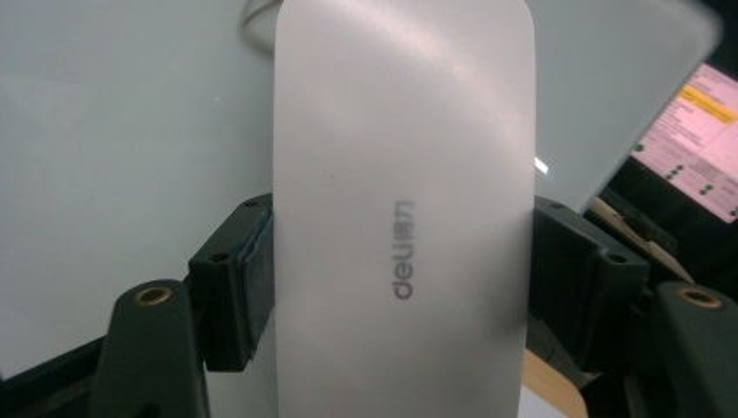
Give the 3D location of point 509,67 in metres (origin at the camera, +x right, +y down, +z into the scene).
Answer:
(0.034, -0.034, 0.090)

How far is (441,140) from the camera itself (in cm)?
8.9

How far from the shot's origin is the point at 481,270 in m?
0.090

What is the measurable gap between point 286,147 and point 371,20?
3.6 centimetres

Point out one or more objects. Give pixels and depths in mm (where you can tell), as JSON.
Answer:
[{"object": "eraser", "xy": [401, 175], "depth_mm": 88}, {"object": "board", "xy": [131, 131]}, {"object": "lit screen", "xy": [695, 138], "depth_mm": 1229}]

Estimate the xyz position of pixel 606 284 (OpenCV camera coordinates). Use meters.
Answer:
(0.044, 0.014, 0.069)

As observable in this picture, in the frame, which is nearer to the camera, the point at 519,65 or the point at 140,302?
the point at 140,302

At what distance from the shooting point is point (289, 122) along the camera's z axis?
0.088 meters

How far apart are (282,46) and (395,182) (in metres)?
0.041

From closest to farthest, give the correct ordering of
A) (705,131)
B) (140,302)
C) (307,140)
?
1. (140,302)
2. (307,140)
3. (705,131)

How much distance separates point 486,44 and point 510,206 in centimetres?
3.9

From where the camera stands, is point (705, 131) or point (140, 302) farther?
point (705, 131)

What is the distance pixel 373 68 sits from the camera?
0.290 ft

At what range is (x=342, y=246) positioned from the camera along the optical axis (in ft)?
0.292

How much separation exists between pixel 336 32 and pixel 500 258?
0.216 feet

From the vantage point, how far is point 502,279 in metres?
0.090

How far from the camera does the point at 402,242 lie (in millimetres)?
89

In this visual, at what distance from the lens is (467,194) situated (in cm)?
8.9
